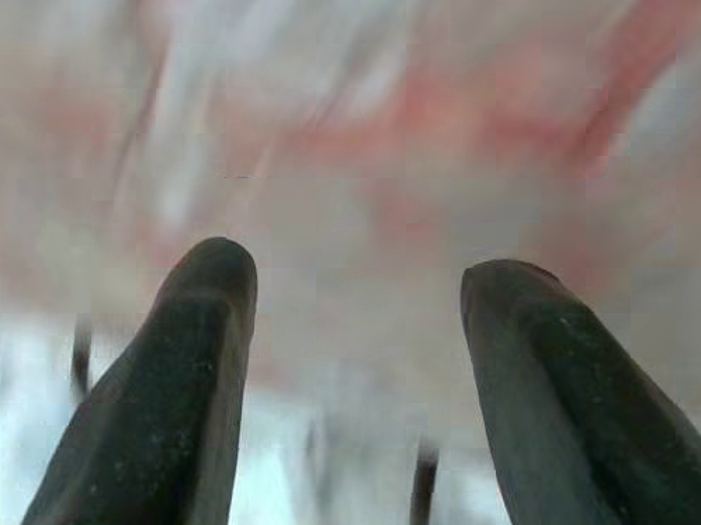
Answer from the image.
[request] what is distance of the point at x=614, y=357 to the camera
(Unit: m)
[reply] 0.068 m.
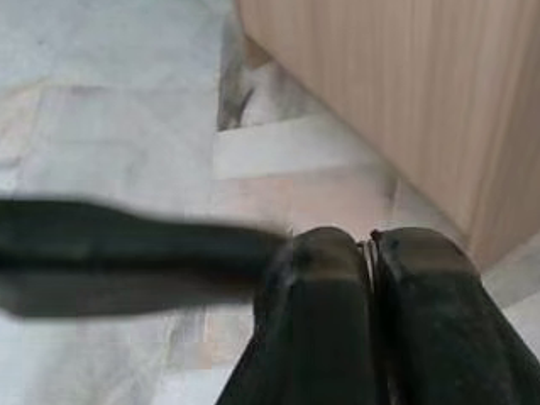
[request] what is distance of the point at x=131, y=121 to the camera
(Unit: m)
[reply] 1.196 m.
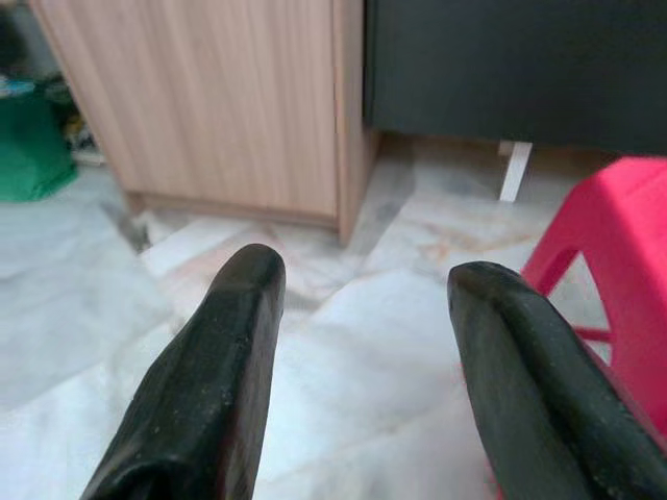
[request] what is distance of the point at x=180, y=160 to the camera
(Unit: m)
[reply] 0.931 m.
